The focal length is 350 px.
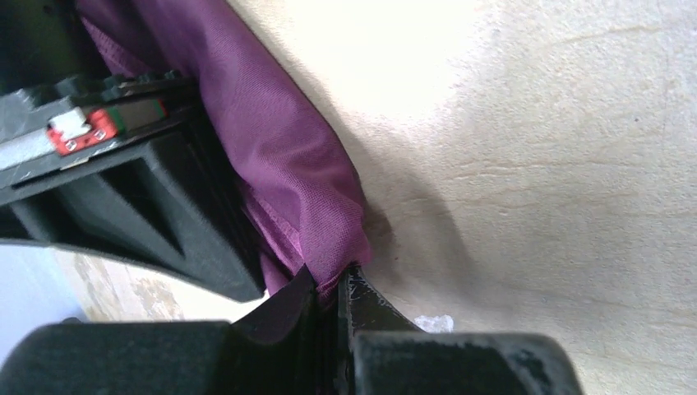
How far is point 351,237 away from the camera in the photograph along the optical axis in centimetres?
12.6

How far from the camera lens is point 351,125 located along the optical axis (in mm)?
135

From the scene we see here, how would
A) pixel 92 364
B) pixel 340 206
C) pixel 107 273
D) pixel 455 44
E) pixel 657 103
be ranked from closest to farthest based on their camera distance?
pixel 92 364, pixel 657 103, pixel 455 44, pixel 340 206, pixel 107 273

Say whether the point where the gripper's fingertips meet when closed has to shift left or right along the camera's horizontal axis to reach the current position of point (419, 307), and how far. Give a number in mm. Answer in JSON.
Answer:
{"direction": "right", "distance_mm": 35}

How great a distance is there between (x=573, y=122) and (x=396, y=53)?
57 millimetres

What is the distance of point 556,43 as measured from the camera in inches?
3.61

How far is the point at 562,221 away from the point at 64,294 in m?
0.606

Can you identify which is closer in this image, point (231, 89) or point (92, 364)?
point (92, 364)

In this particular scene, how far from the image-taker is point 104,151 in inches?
4.15

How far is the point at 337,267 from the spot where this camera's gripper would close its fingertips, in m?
0.025

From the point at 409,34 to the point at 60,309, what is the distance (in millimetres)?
591

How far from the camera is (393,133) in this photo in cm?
12.7

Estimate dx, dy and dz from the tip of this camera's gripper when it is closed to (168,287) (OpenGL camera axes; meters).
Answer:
(-0.143, -0.045, -0.136)

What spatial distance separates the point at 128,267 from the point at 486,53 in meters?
0.341

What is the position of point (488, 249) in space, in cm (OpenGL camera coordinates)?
(4.7, -1.7, -12.2)

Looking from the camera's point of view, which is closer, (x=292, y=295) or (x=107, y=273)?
(x=292, y=295)

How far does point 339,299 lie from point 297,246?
67 mm

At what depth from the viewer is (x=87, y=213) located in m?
0.134

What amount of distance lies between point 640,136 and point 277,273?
0.143 metres

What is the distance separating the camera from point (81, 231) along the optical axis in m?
0.139

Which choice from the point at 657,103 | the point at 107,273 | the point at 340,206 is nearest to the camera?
the point at 657,103

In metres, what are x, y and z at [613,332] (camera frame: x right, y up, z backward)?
(0.081, -0.041, -0.109)

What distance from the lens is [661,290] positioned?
9.8cm

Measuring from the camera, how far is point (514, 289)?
12.2cm

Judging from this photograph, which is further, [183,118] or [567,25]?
[183,118]

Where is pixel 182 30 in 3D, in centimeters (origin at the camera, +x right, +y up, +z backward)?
(-7.4, 7.4, -15.1)

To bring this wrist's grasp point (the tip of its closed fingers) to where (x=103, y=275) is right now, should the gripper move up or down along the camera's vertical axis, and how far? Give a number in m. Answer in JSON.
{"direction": "down", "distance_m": 0.053}
